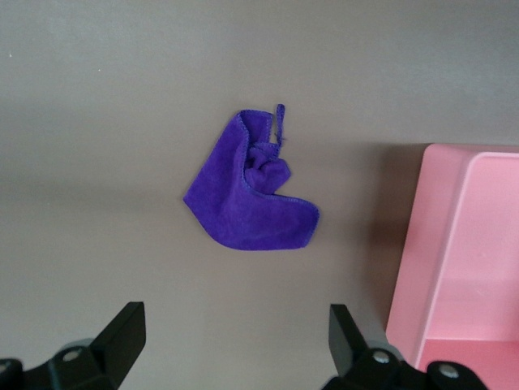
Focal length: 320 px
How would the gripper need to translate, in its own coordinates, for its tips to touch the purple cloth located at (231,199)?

Left by 2.3 centimetres, then up by 3.1 centimetres, then forward by 22.0 centimetres

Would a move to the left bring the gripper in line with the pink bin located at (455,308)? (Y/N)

N

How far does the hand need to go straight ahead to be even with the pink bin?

Roughly 28.4 centimetres

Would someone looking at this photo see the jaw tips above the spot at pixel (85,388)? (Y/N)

Y

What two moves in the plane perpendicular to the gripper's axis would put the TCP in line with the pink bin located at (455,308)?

Right by 30.3 centimetres, then down by 14.2 centimetres

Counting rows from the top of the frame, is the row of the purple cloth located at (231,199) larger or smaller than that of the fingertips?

Smaller

